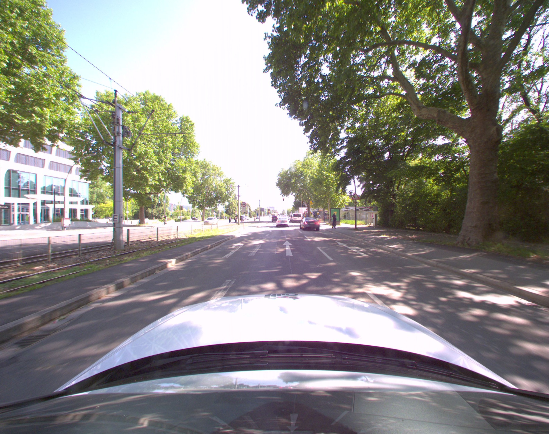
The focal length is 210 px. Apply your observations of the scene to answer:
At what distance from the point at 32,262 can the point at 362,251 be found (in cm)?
1257

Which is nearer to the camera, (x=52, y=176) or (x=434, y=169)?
(x=434, y=169)

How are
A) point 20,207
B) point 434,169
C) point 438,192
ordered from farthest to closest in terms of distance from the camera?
point 20,207 > point 438,192 > point 434,169

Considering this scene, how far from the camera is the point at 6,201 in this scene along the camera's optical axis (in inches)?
1416

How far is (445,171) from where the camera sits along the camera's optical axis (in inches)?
473

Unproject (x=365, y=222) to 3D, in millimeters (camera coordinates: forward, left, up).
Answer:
(29707, -12532, -987)

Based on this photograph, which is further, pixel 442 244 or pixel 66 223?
pixel 66 223

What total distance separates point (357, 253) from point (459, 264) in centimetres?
304

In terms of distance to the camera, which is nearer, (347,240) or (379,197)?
(347,240)

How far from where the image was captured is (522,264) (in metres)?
5.37

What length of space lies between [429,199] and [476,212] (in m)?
8.06

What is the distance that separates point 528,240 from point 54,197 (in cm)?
5448

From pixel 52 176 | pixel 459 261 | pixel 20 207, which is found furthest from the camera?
pixel 52 176

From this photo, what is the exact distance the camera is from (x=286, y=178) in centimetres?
5138

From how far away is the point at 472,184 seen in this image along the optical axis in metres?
7.84

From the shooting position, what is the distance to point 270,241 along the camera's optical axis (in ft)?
40.5

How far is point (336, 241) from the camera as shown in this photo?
1221 cm

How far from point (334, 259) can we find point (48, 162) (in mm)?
68600

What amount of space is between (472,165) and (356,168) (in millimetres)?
11976

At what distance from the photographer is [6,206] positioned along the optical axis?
38.3m

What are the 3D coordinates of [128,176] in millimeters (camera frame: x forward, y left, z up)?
(29746, 21733, 5664)

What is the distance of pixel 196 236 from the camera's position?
53.1ft

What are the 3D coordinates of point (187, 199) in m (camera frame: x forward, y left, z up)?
(56.73, 24.94, 4.41)
